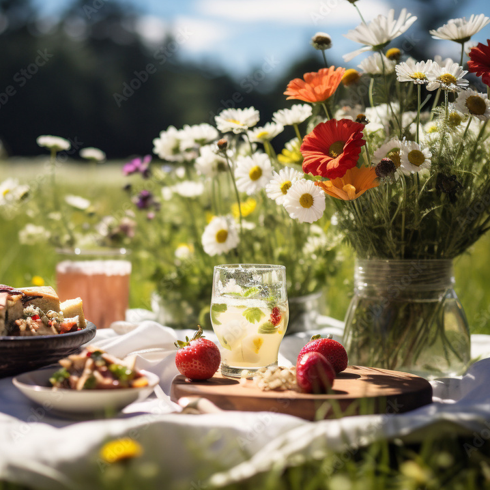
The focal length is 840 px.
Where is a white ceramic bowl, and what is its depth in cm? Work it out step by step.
Location: (79, 398)
Edges: (13, 384), (151, 392)
Size in the image = sqrt((151 - 13)**2 + (392 - 384)**2) = 138 px
Actual size ~ 13.3 cm
Distance = focal length * actual size / size in the image = 840 * 13.3 / 138 = 81.0 cm
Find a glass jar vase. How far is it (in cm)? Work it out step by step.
Location: (407, 318)
Edges: (353, 277), (468, 363)
Size in the image = sqrt((468 - 353)**2 + (363 - 277)**2) = 144 px
Actual size ~ 16.9 cm
Distance = focal length * actual size / size in the image = 840 * 16.9 / 144 = 98.6 cm
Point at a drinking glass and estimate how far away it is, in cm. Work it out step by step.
Location: (249, 315)
Edges: (248, 374), (252, 265)
Size in the image = sqrt((252 - 248)**2 + (374 - 265)**2) = 109 px
Actual size ~ 12.1 cm
Distance = focal length * actual size / size in the image = 840 * 12.1 / 109 = 93.2 cm
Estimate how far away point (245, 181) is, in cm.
108.0
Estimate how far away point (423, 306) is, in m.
0.988
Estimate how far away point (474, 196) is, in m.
0.975
